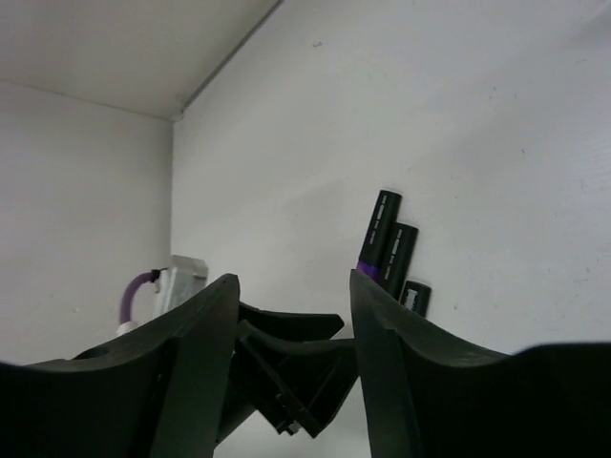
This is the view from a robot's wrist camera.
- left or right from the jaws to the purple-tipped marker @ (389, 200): Right.
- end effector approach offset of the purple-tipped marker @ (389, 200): 7 in.
